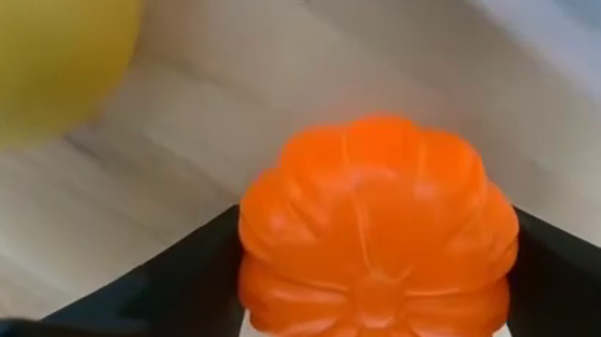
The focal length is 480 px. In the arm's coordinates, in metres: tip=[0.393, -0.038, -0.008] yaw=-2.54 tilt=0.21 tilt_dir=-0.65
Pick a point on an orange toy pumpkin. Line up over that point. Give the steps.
Orange toy pumpkin: pixel (377, 252)
Where the gripper would land: (365, 226)
Gap right in the image ≈ 0.001 m
Gap up in the image ≈ 0.007 m (measured parallel to the ground, though from here the point appears below the landing spot)
Image right, in the arm's axes = (cos(yaw), sin(yaw)) = (cos(-2.54), sin(-2.54)) = (-0.824, -0.566)
Image up, in the arm's axes = (-sin(yaw), cos(yaw)) = (0.566, -0.824)
Move = gap right · image right + gap up · image up = 0.001 · (-0.824, -0.566) + 0.007 · (0.566, -0.824) = (0.003, -0.006) m
Goal = tip + move = (0.393, -0.038) + (0.003, -0.006) = (0.396, -0.044) m
Distance to move = √(0.003² + (-0.006)²) = 0.007 m
Lined up already (within 0.02 m)? 0.007 < 0.02, so yes
